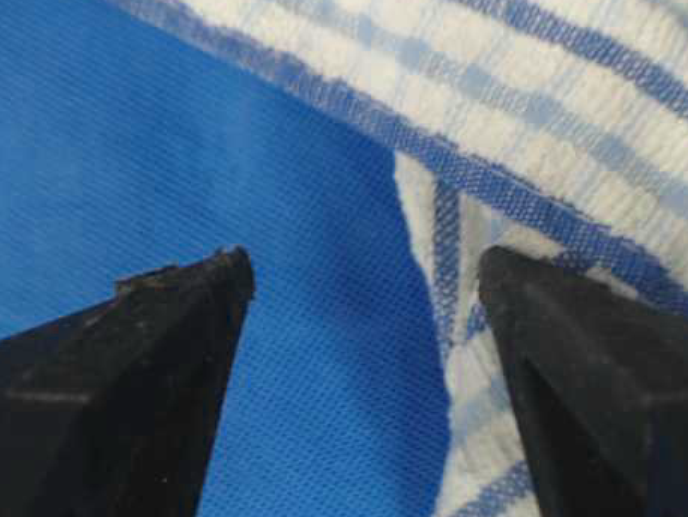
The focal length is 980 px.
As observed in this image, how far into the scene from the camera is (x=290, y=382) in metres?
0.184

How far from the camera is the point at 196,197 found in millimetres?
186

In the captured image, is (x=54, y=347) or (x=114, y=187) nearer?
(x=54, y=347)

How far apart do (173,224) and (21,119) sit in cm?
3.7

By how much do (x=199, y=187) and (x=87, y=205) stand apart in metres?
0.022

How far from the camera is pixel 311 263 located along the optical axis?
0.601 feet

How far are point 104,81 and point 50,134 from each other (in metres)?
0.015

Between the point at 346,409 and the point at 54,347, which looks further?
the point at 346,409

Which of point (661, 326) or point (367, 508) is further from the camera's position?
point (367, 508)

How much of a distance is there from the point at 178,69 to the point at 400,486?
0.089 metres

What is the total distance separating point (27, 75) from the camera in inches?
7.53

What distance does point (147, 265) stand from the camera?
187mm

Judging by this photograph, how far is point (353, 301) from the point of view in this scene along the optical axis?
182mm

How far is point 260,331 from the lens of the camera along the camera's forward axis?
0.184 m

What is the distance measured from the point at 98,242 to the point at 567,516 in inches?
4.17

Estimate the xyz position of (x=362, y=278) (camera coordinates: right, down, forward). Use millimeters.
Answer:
(4, 4, 182)

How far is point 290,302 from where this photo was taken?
18.4 centimetres

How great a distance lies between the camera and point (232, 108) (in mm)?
185

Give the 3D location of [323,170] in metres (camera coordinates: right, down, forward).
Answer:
(-0.004, -0.016, 0.182)

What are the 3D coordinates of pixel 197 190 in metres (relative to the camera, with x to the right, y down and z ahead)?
(-0.028, -0.013, 0.186)

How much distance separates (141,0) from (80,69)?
2.0cm
